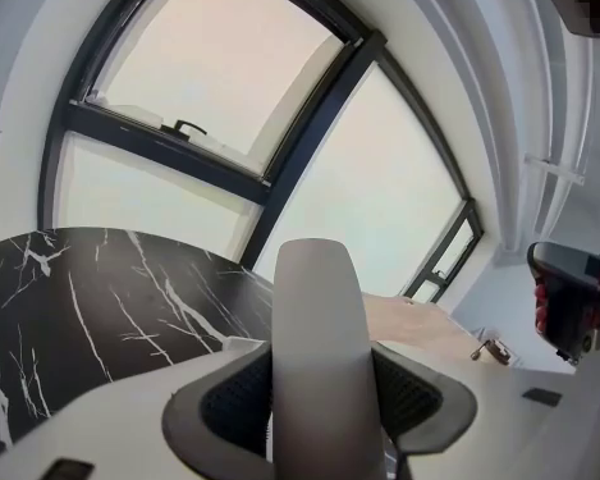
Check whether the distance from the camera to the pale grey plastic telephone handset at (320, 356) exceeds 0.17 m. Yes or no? No
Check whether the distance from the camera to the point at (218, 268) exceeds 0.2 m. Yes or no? Yes
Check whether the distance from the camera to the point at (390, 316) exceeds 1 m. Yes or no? No
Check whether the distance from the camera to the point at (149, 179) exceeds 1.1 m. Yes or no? No
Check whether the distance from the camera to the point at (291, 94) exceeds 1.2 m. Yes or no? No
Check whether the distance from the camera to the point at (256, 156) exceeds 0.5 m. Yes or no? Yes
